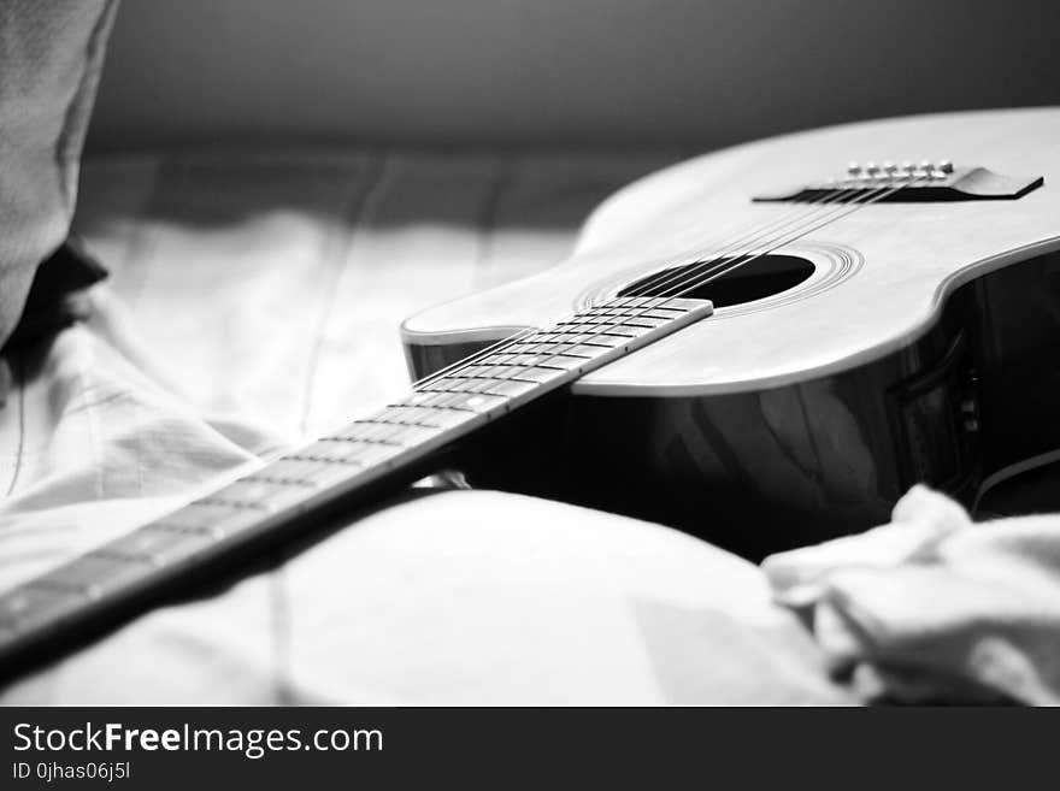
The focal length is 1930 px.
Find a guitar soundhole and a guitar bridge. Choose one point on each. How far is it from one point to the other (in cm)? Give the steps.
Guitar soundhole: at (726, 279), depth ≈ 95.2 cm
Guitar bridge: at (911, 184), depth ≈ 102.2 cm
Difference across the image ≈ 11.8 cm
Depth difference = 102.2 - 95.2 = 7.0 cm
Distance = √(difference across the image² + depth difference²) = √(11.8² + 7.0²) = 13.7 cm
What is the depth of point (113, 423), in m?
0.93
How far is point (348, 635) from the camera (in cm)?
66.4
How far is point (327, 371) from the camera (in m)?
1.12
